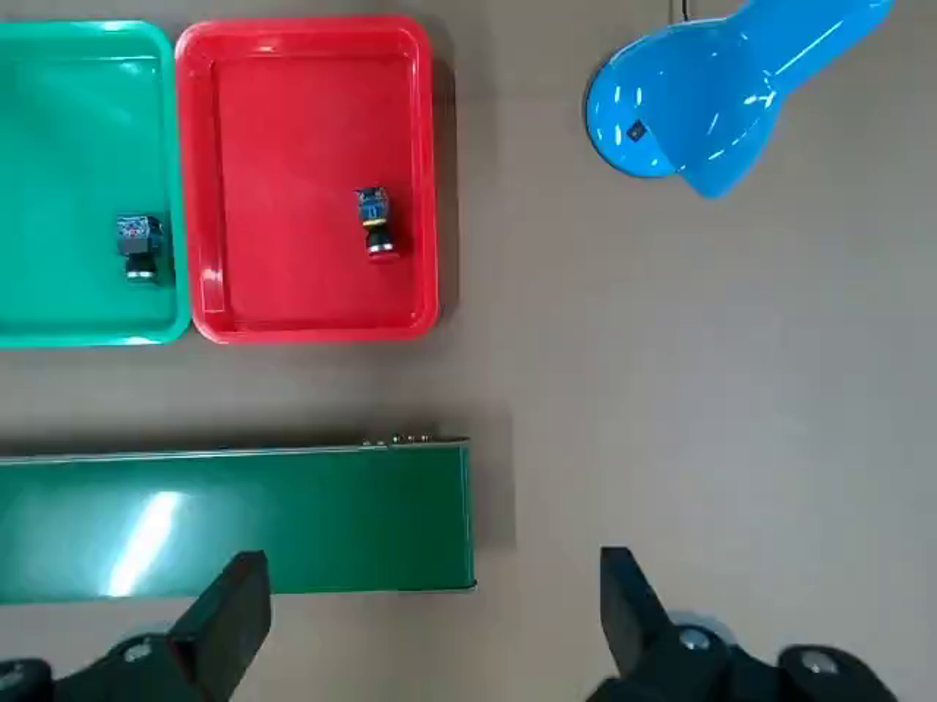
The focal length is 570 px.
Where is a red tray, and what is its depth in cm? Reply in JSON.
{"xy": [303, 110], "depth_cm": 61.0}
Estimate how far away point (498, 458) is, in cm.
64.5
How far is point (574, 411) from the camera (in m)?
0.641
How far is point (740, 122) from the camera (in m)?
0.319
